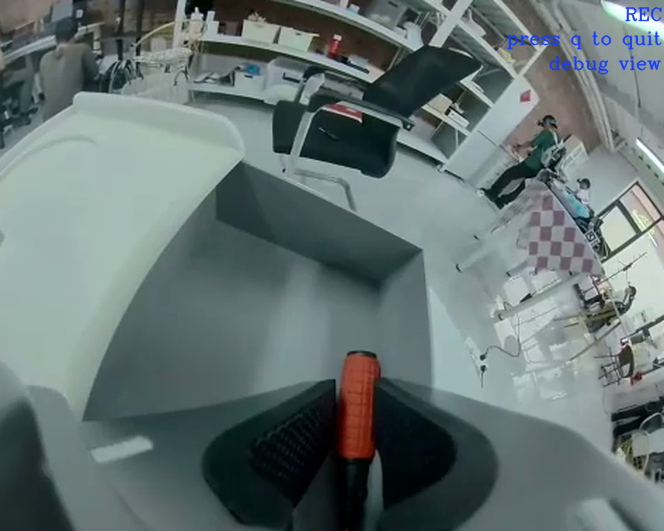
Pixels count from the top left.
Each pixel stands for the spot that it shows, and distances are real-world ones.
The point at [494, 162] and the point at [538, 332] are 2.29 m apart.
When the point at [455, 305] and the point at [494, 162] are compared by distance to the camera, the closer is the point at [455, 305].
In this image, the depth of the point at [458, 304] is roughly 1.18 m.
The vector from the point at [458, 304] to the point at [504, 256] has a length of 1.23 m.
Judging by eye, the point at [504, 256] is 1.80 m from the camera.
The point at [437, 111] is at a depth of 1.71 m.
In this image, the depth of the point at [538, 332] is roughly 1.35 m.
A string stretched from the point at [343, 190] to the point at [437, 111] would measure 1.44 m.
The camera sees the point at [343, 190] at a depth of 1.39 m.
